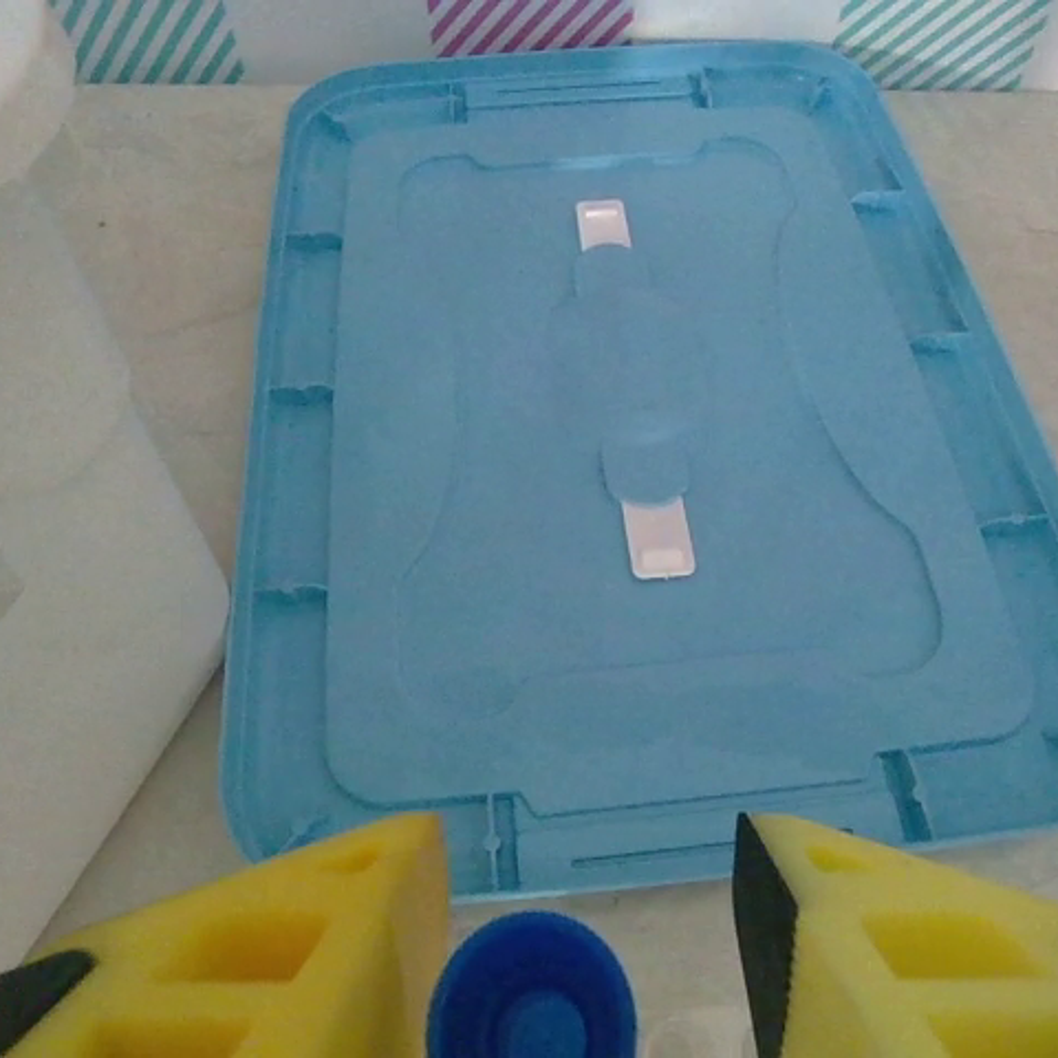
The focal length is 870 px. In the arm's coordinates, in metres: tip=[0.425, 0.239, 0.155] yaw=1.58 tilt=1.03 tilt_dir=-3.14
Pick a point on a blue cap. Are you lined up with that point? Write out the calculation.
Blue cap: at (532, 986)
Going straight down, the gripper lands at: (584, 982)
Error right in the image ≈ -0.005 m
Error up in the image ≈ -0.014 m
Image right, in the arm's axes = (cos(yaw), sin(yaw)) = (cos(1.58), sin(1.58)) = (-0.009, 1.000)
Image up, in the arm's axes = (-sin(yaw), cos(yaw)) = (-1.000, -0.009)
Move = error right * image right + error up * image up = -0.005 * (-0.009, 1.000) + (-0.014) * (-1.000, -0.009) = (0.014, -0.005) m
Goal = tip + move = (0.425, 0.239) + (0.014, -0.005) = (0.439, 0.234) m
Length of the move = sqrt(0.014^2 + (-0.005)^2) = 0.015 m
Lined up (within 0.02 m)? 0.015 < 0.02, so yes
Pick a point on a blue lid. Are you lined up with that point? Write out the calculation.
Blue lid: at (620, 318)
Going straight down, the gripper lands at: (584, 982)
Error right in the image ≈ 0.014 m
Error up in the image ≈ 0.210 m
Image right, in the arm's axes = (cos(yaw), sin(yaw)) = (cos(1.58), sin(1.58)) = (-0.009, 1.000)
Image up, in the arm's axes = (-sin(yaw), cos(yaw)) = (-1.000, -0.009)
Move = error right * image right + error up * image up = 0.014 * (-0.009, 1.000) + 0.210 * (-1.000, -0.009) = (-0.210, 0.012) m
Goal = tip + move = (0.425, 0.239) + (-0.210, 0.012) = (0.215, 0.251) m
Length of the move = sqrt((-0.210)^2 + 0.012^2) = 0.210 m
Lined up (within 0.02 m)? 0.210 >= 0.02, so no
